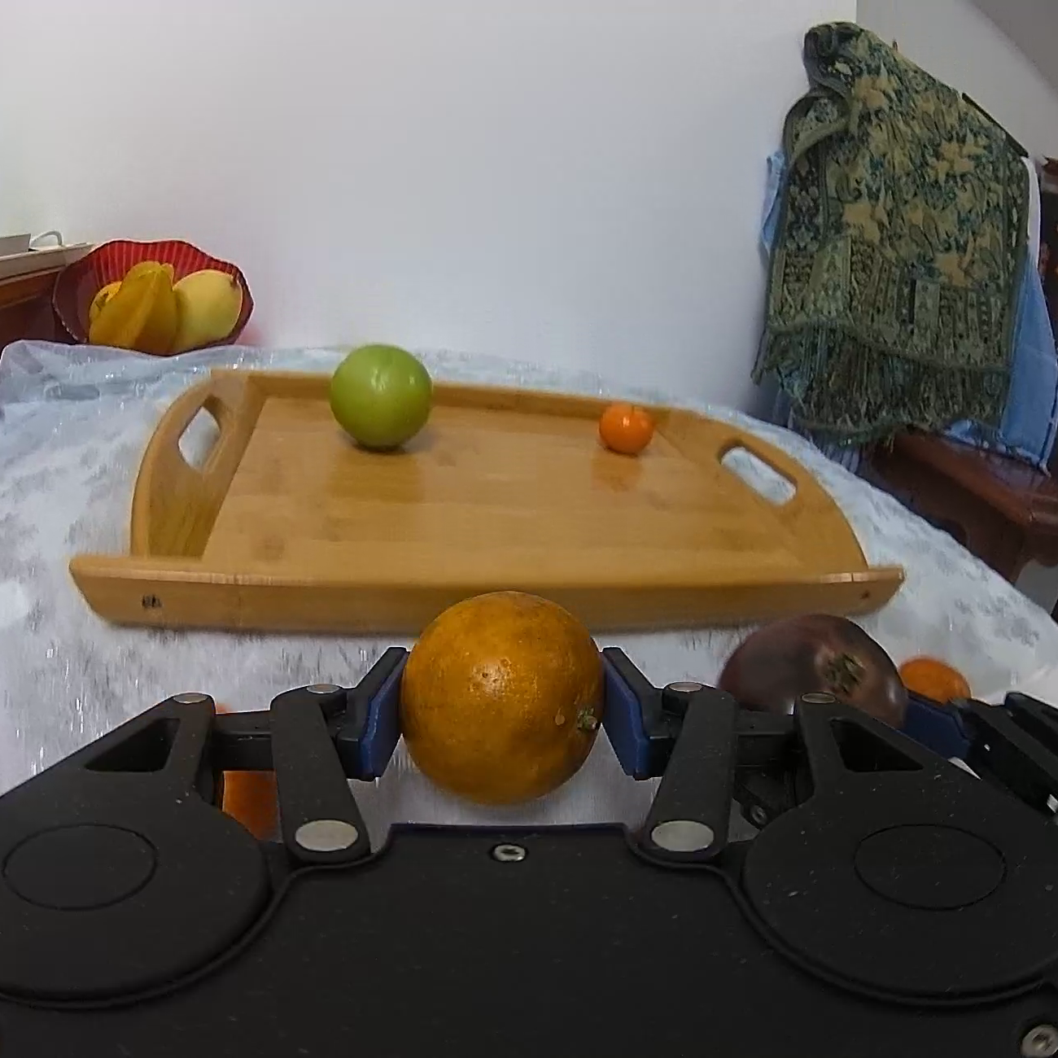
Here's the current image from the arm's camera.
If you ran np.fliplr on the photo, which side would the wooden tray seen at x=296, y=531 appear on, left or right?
right

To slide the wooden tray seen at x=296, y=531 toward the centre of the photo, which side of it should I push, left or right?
left

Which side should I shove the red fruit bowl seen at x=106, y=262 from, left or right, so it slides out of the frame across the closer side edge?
right

